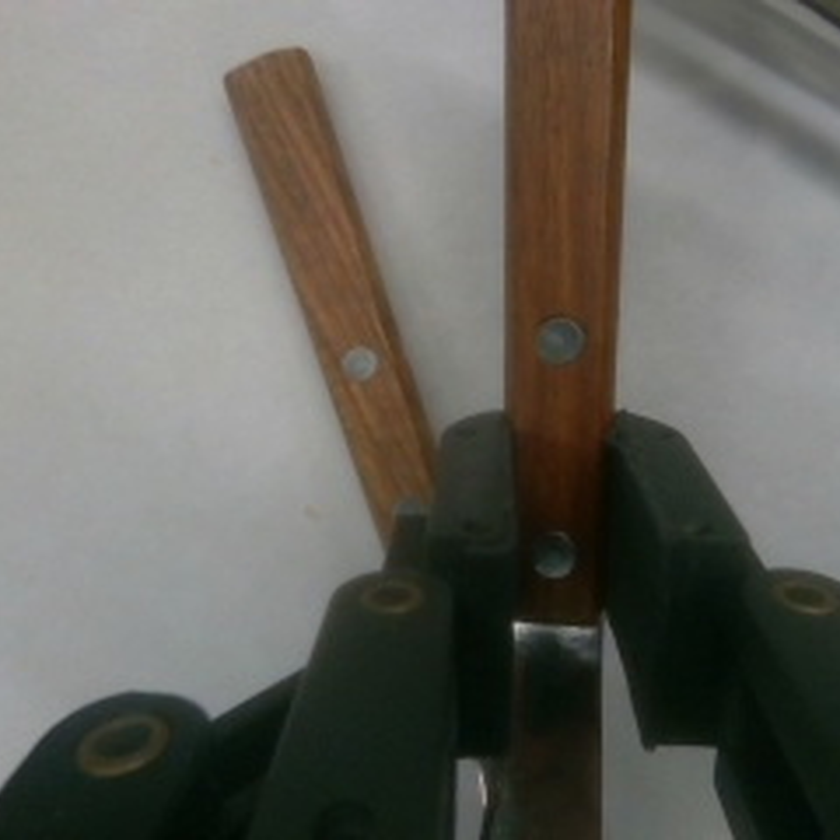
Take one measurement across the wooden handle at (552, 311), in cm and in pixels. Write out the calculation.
Actual span ≈ 1.1 cm
Endpoints: (509, 311), (617, 311)
Span in pixels = 617 − 509 = 108 px
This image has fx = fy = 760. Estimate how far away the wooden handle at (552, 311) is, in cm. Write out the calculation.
Distance from the camera = focal length × actual span / span in pixels = 760 × 1.1 / 108 = 7.7 cm
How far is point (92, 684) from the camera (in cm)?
14.3
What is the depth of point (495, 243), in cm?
14.4
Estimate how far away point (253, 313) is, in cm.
14.5
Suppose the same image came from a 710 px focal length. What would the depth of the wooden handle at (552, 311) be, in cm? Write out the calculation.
Distance from the camera = focal length × actual span / span in pixels = 710 × 1.1 / 108 = 7.2 cm
